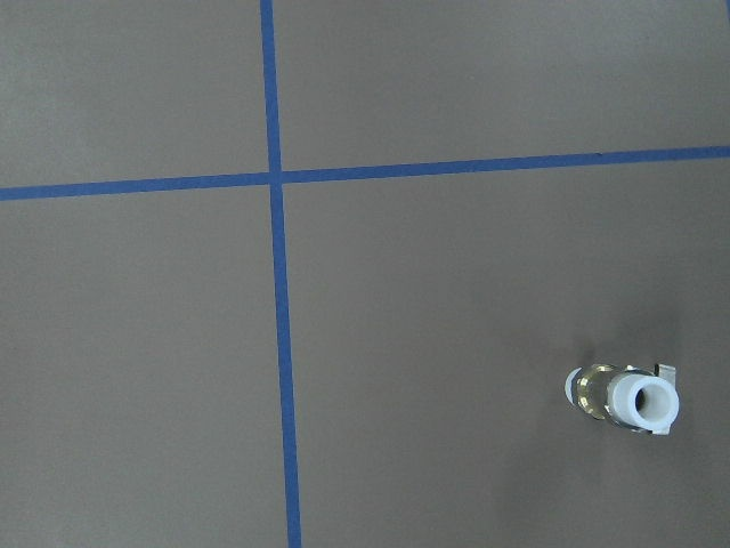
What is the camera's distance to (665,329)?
430mm

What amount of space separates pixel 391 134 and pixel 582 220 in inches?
6.81

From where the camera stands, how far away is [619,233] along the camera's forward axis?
17.22 inches

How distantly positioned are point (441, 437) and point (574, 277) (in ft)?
0.551

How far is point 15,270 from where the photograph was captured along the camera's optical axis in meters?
0.420

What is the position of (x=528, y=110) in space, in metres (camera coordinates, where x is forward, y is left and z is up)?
(0.445, -0.138, 0.140)

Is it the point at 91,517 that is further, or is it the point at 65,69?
the point at 65,69

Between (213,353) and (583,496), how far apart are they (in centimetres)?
31.2

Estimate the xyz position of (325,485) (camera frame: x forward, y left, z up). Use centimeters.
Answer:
(41.1, 3.0, -16.2)

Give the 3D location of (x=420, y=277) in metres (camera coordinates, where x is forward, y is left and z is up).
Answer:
(0.429, -0.045, -0.001)

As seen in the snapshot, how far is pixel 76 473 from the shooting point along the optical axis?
406 mm

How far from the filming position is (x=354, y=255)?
429mm

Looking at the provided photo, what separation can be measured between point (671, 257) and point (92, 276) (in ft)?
1.541

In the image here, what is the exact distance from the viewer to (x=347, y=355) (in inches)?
16.58

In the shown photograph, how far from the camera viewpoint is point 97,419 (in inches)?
16.17

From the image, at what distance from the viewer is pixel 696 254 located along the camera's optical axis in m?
0.437

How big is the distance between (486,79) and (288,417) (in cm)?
32.2

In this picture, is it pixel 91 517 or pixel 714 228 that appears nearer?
pixel 91 517

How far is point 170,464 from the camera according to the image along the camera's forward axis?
0.409m

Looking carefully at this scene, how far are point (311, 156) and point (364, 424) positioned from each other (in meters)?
0.219
